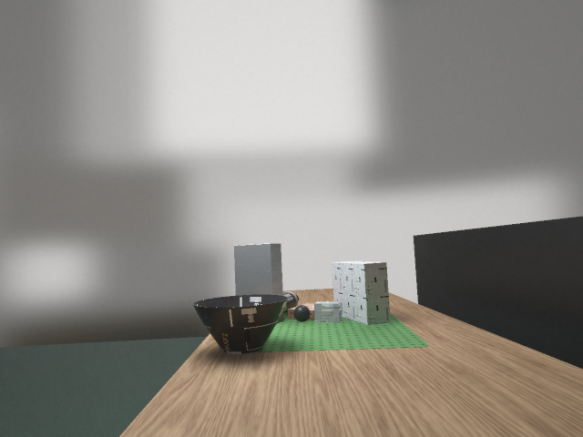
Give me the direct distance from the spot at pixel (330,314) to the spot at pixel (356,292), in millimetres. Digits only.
86
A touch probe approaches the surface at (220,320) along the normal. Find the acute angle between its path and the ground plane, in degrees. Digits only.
28
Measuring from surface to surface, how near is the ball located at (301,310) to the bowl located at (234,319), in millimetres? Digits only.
180
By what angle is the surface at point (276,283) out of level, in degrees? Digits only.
90
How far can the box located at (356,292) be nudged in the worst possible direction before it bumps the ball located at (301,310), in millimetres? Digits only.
96
